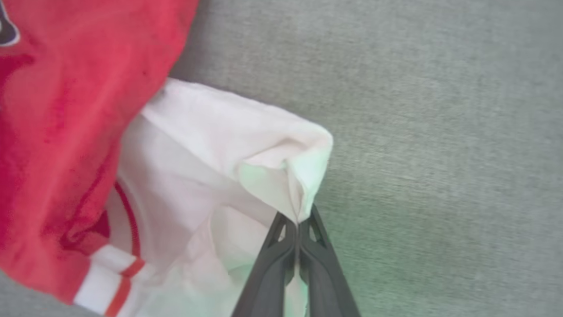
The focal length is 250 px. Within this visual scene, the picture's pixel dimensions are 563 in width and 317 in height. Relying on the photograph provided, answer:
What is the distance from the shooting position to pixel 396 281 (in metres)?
0.12

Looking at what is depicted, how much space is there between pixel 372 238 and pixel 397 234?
0.01m

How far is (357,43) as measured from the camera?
13.3 cm

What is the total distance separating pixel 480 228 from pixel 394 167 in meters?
0.05

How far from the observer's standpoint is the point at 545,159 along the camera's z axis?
0.12 metres

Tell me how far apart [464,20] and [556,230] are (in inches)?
4.72

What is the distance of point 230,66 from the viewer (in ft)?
0.44

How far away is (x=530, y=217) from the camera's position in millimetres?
118

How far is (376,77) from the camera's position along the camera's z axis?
0.13 meters

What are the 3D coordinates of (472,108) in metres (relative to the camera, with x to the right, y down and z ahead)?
(0.098, -0.026, 0.126)

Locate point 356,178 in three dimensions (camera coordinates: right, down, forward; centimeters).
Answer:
(3.7, 1.0, 12.3)

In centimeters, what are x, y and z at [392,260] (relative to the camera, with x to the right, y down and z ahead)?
(5.3, 4.9, 11.9)

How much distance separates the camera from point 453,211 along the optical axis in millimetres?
120

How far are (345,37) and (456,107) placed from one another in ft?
0.22

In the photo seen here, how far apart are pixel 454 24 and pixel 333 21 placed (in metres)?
0.07

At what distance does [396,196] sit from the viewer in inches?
4.79

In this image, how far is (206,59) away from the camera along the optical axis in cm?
13.5
